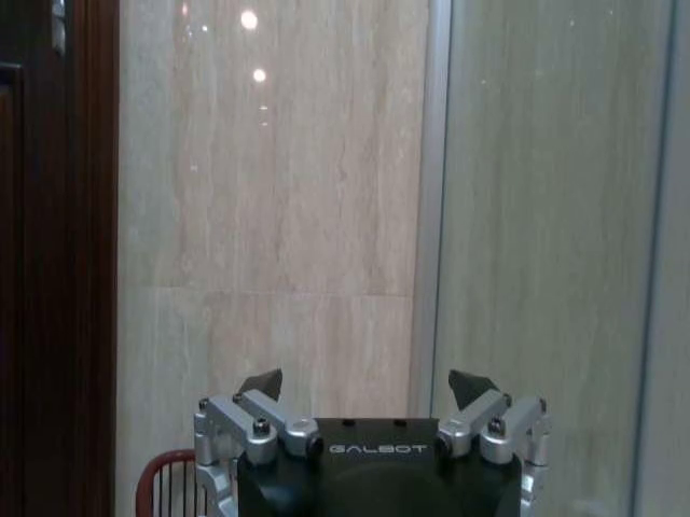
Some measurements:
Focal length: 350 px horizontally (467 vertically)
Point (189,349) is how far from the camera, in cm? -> Roughly 55.7cm from the viewpoint.
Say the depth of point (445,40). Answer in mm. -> I'd say 590mm.
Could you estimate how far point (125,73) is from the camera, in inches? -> Around 20.6in.
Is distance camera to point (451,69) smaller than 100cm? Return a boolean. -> true
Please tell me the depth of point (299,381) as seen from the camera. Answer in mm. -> 589mm, roughly.
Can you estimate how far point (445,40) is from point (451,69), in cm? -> Approximately 4.2cm.
